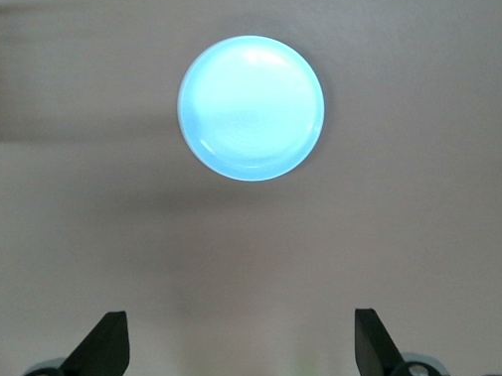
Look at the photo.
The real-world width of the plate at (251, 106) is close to 19 centimeters.
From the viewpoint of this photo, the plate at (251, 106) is 50 centimeters away.
